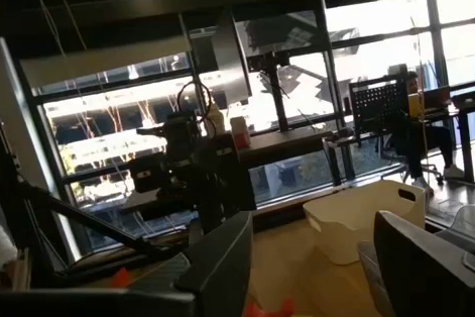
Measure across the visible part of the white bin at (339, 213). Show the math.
Actual span ≈ 19.9 cm
Edge pixels: (316, 237), (423, 202)
Span in the image = √((423 − 316)² + (237 − 202)²) = 113 px
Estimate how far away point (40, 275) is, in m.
0.661
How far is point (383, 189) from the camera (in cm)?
68.5
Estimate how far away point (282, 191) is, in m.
3.495
